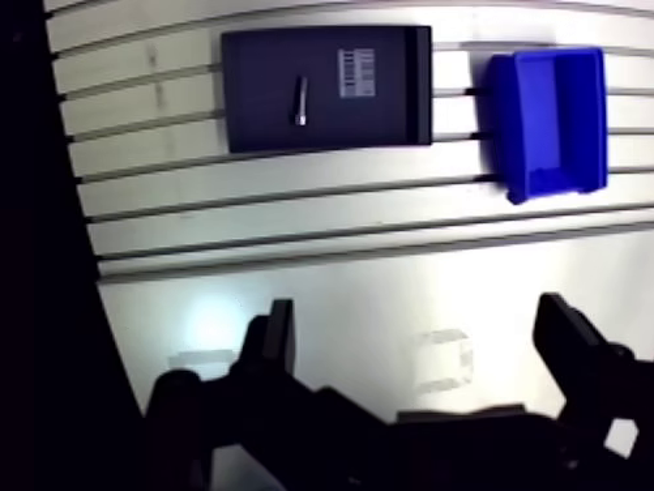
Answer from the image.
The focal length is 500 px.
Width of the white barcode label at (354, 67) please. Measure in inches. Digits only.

1.4

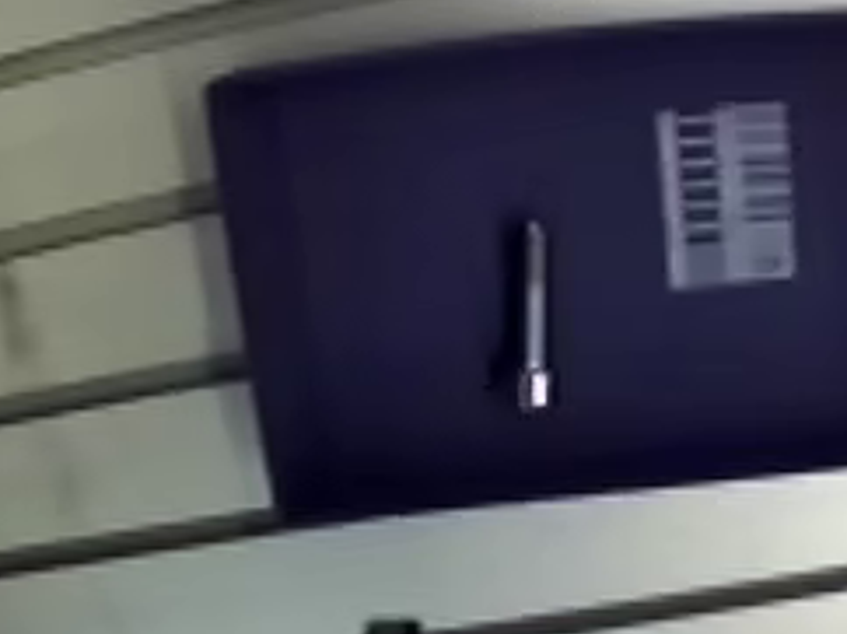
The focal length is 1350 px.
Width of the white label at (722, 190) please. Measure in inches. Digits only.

1.4

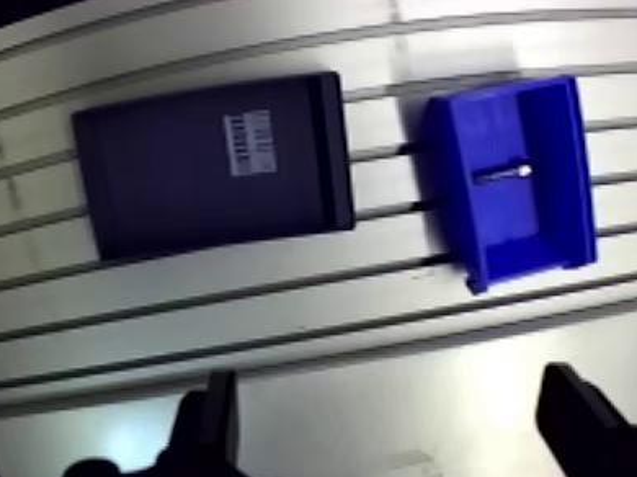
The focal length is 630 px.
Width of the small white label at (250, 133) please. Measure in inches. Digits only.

1.4

